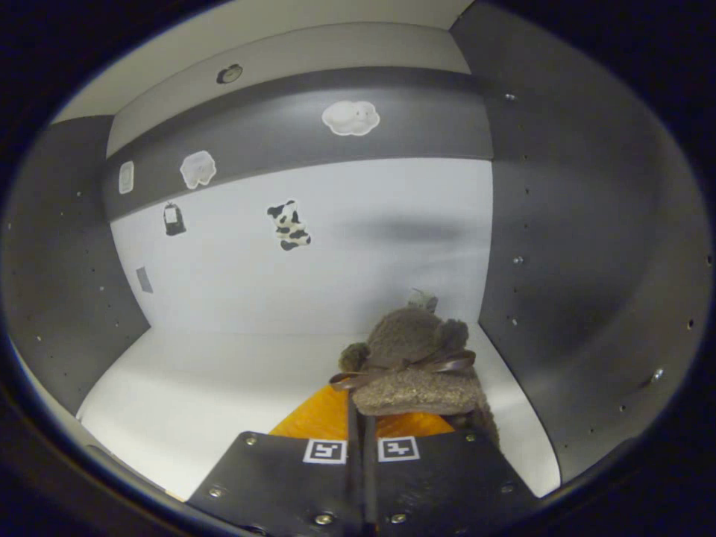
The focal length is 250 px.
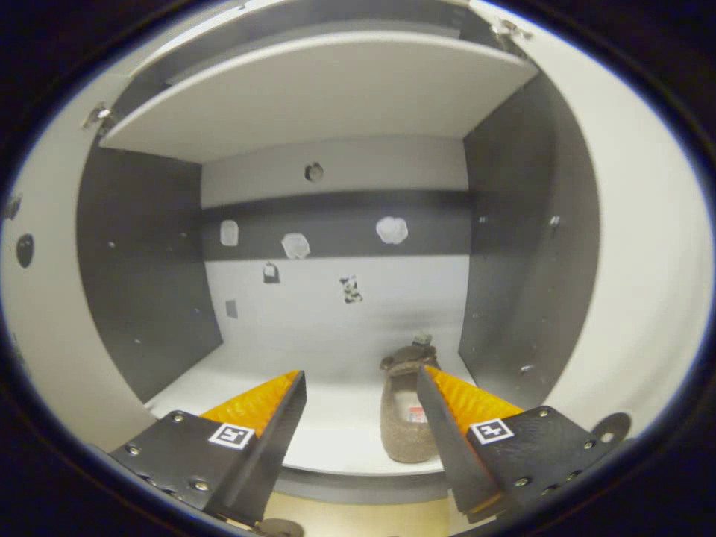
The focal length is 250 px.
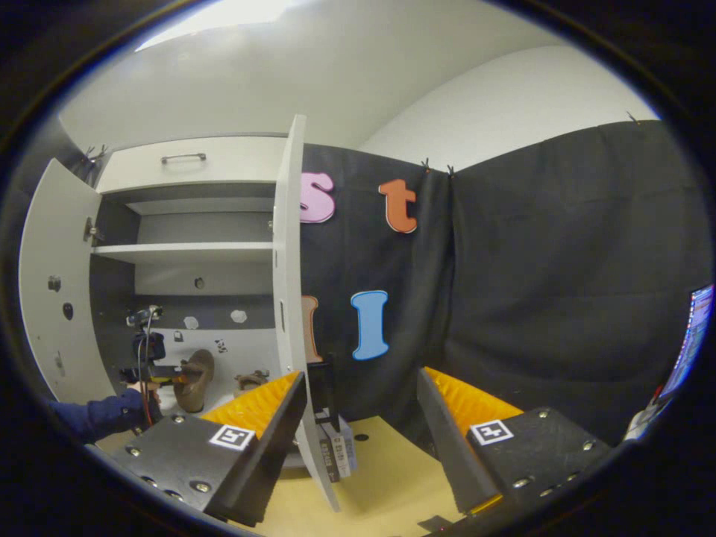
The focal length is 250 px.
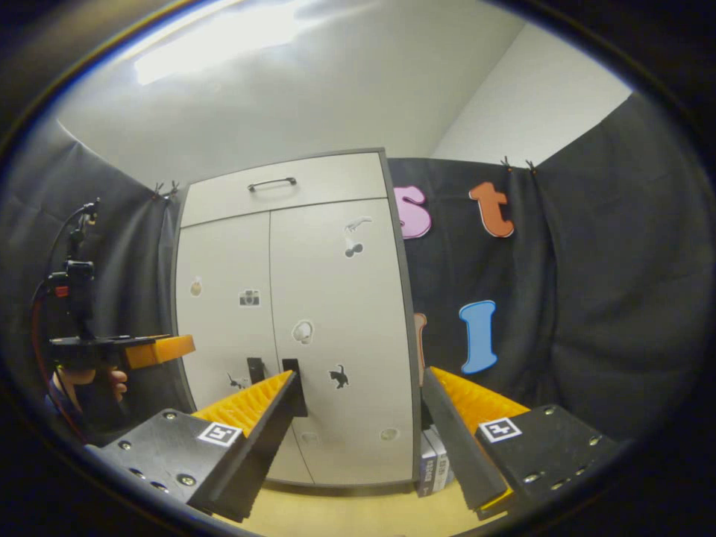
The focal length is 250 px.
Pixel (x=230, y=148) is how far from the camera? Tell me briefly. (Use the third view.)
Approximately 429 mm.
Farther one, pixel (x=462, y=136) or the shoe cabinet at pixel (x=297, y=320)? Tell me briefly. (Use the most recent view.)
Pixel (x=462, y=136).
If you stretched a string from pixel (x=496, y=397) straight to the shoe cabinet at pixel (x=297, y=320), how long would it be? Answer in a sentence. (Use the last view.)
My estimate is 373 mm.
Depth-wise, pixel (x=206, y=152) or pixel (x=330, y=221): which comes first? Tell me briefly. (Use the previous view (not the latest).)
Pixel (x=206, y=152), it seems.
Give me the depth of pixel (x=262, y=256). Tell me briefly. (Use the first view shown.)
Somewhere near 224 mm.
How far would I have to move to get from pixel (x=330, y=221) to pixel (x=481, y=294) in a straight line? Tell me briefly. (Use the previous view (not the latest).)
Straight line: 689 mm.
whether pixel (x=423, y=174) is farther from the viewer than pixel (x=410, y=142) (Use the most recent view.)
nope
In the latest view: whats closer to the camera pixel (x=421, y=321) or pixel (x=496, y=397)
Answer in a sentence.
It looks like pixel (x=496, y=397) is nearer.
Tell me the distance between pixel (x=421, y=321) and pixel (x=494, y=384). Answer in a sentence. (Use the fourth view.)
I get 435 mm.
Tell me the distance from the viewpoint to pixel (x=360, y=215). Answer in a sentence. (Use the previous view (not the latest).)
The depth is 928 mm.
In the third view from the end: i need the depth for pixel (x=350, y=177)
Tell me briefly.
356 mm.
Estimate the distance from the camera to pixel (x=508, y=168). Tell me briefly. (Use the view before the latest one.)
Depth: 874 mm.
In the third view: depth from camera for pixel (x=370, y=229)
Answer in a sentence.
Its depth is about 931 mm.
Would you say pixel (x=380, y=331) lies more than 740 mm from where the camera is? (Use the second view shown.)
nope
